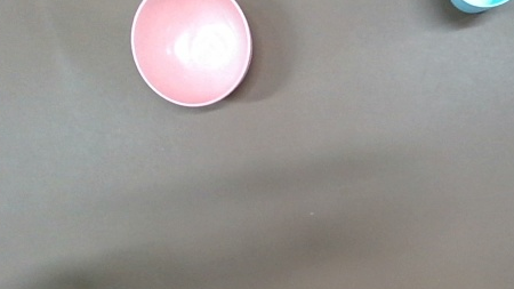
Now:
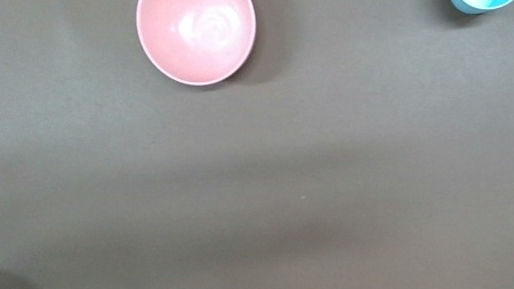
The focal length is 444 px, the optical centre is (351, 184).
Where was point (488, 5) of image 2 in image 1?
[489, 2]
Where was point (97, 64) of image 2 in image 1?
[97, 92]
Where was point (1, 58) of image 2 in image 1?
[3, 93]
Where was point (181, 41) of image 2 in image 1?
[177, 63]
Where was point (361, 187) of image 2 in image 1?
[371, 199]
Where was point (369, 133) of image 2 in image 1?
[375, 143]
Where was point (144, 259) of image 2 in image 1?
[155, 286]
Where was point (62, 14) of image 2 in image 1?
[59, 44]
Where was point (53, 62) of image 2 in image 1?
[53, 93]
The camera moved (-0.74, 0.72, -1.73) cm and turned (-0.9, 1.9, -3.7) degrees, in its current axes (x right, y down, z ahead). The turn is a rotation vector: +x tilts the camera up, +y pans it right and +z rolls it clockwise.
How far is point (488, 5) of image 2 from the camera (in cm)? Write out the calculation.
In image 1: (489, 2)
Lens distortion: small
With the camera's turn undone = (489, 2) rotated by (0.9, -1.9, 3.7) degrees = (485, 5)
Shift in x = 485 - 488 = -3 px, too small to triangulate
Depth by eye ≈ 50.1 cm
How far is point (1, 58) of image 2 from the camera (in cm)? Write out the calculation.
In image 1: (3, 93)
Lens distortion: small
With the camera's turn undone = (3, 93) rotated by (0.9, -1.9, 3.7) degrees = (-16, 60)
Shift in x = -16 - 1 = -17 px
Pixels from centre = -16 - 351 = -367 px
Depth = (focal length * move right - pixels from centre * move ahead) / shift = (444 * (-0.74) - (-367) * (-1.73)) / (-17) = (-328.56 - 634.91) / (-17) = -963.47 / (-17) = 56.7 cm
